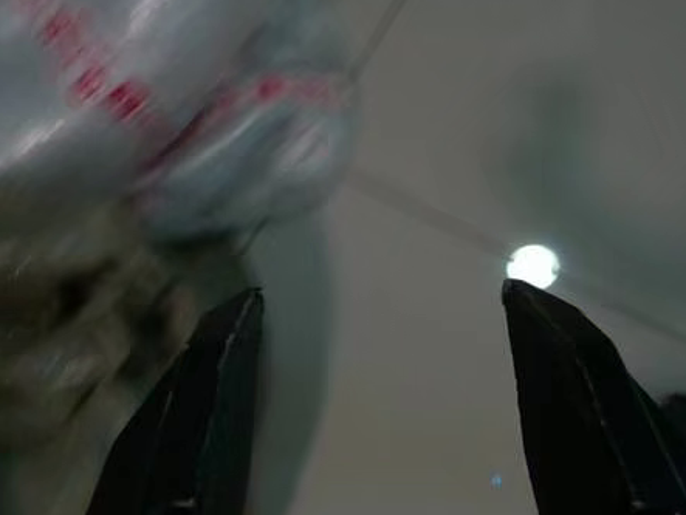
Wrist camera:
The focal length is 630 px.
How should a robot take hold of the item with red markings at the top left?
Gently pinch it, avoiding tears

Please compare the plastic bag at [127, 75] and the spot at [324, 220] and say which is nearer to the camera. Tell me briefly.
The plastic bag at [127, 75].

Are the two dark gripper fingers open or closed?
Open

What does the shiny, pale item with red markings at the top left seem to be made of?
Thin plastic

